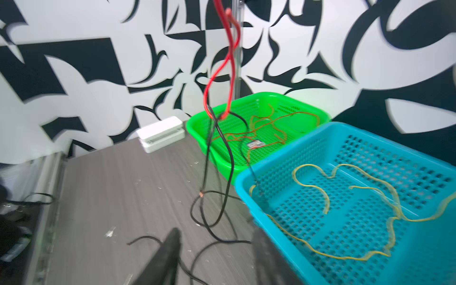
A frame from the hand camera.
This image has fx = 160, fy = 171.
side shift to align with the blue basket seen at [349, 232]: Right: 24 cm
depth of the blue basket: 30 cm
